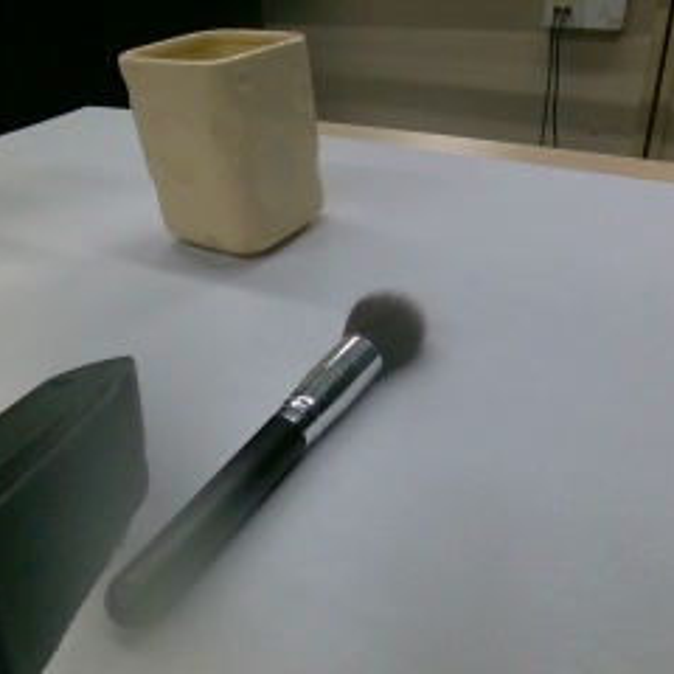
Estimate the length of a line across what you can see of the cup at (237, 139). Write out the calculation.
Actual size ~ 9.7 cm
Endpoints: (147, 162), (316, 120)
Apparent size = sqrt((316 - 147)**2 + (162 - 120)**2) = 174 px
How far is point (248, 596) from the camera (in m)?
0.18
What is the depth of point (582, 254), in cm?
33.7
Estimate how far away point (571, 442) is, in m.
0.22
